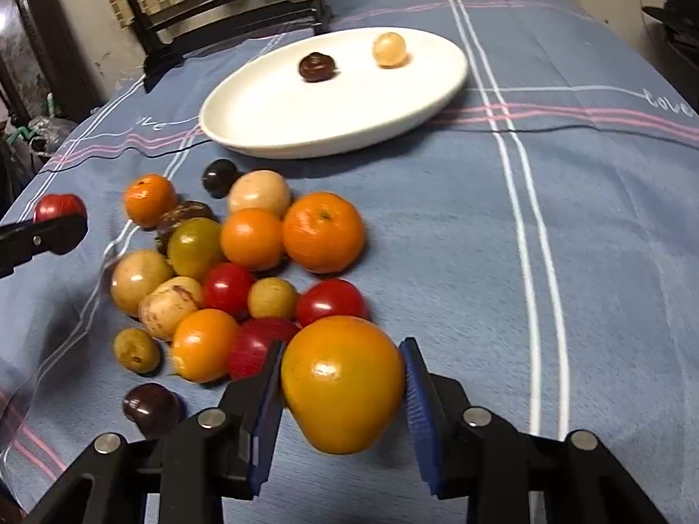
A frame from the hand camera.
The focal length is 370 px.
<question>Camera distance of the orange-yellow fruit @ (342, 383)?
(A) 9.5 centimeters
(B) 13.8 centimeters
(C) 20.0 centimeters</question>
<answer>A</answer>
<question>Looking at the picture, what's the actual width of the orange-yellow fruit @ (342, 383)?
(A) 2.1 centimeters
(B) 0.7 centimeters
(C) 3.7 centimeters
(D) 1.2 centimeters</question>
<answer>C</answer>
